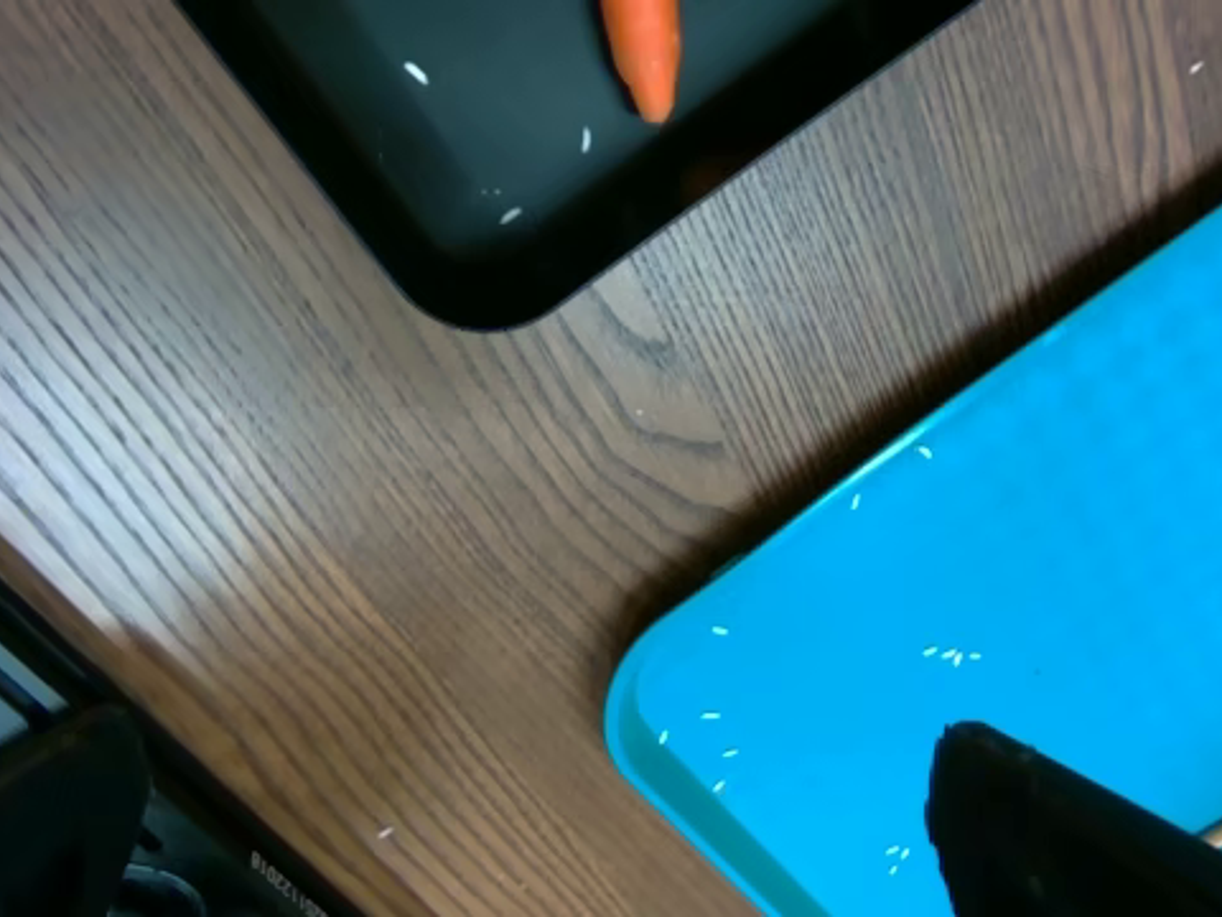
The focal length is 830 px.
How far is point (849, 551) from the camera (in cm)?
27.6
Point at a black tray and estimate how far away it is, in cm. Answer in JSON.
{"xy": [439, 154], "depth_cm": 20.9}
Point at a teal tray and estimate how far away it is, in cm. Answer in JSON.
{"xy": [1088, 536], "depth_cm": 28.8}
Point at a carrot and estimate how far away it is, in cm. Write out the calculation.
Pixel: (647, 62)
Endpoints: (614, 62), (678, 62)
Span in the image = 678 − 614 = 64 px
True span ≈ 1.5 cm
Depth = focal length × true span ÷ span in the image = 830 × 1.5 ÷ 64 = 19.5 cm
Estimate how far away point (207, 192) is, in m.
0.209
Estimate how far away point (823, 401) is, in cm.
25.7
